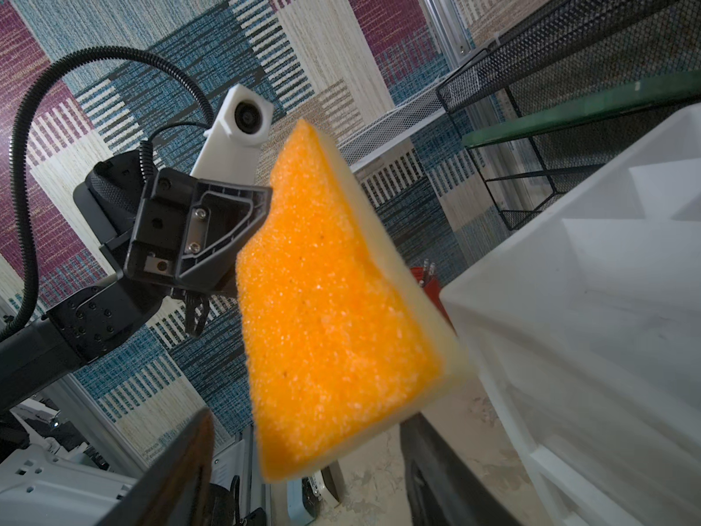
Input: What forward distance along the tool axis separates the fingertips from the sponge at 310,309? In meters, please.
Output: 0.015 meters.
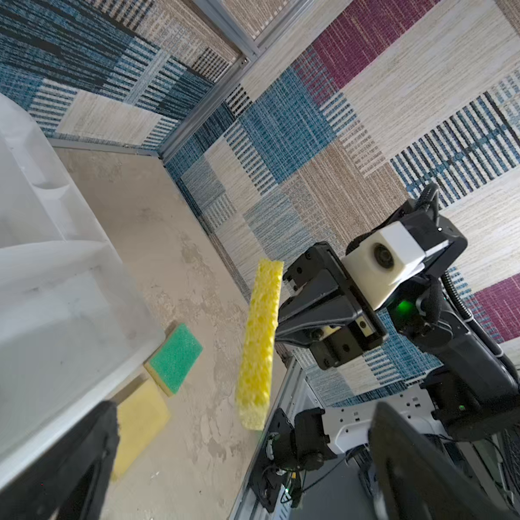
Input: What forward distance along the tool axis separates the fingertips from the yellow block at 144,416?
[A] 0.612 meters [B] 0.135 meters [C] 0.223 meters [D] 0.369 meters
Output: [C]
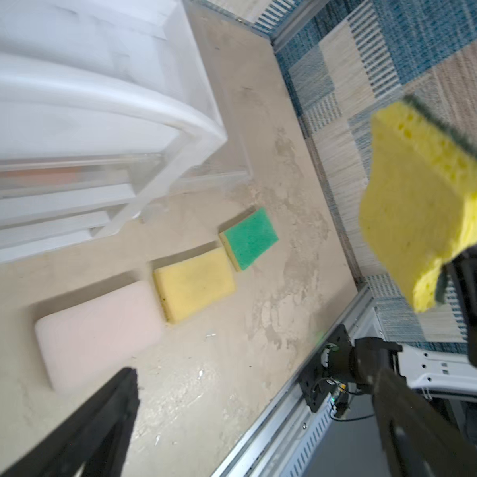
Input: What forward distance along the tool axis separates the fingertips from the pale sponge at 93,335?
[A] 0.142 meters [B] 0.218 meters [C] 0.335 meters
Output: [A]
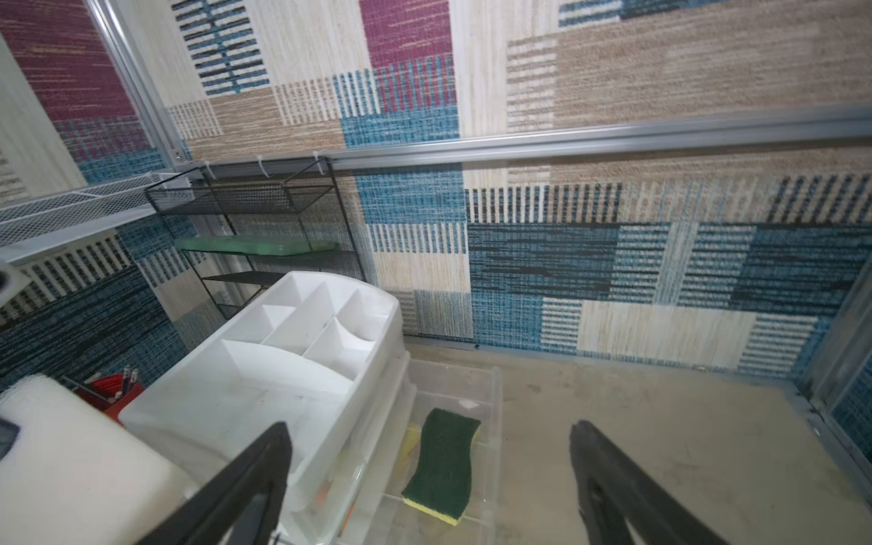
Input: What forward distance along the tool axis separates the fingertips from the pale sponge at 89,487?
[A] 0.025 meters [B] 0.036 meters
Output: [A]
